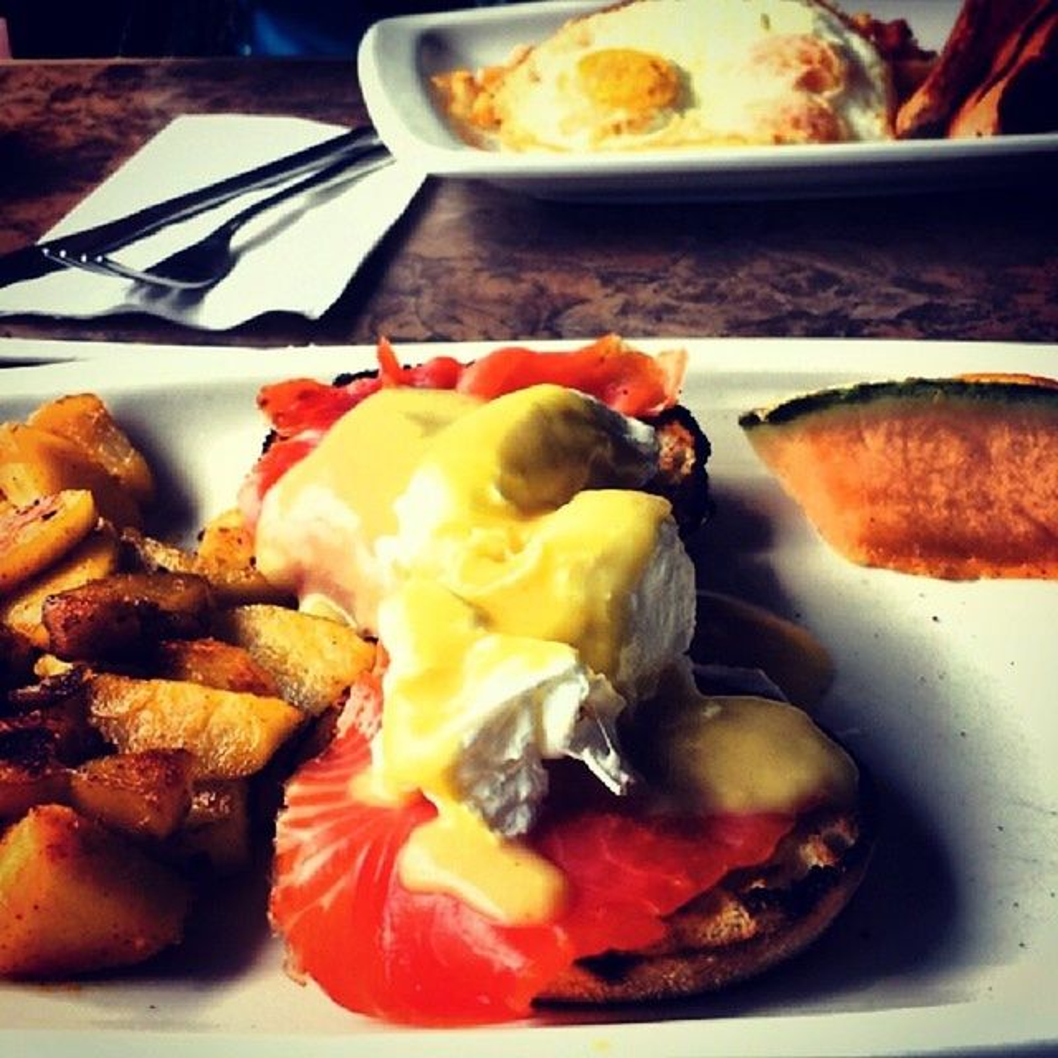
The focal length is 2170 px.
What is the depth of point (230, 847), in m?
0.471
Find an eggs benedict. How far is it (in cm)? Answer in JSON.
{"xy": [524, 706], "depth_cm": 43.5}
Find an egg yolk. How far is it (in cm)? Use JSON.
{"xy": [629, 80], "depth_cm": 79.6}
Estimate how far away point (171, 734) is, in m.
0.466
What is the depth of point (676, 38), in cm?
82.2
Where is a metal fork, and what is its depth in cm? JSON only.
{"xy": [220, 240], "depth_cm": 76.4}
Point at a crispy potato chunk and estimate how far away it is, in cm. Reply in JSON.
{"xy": [192, 721], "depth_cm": 46.6}
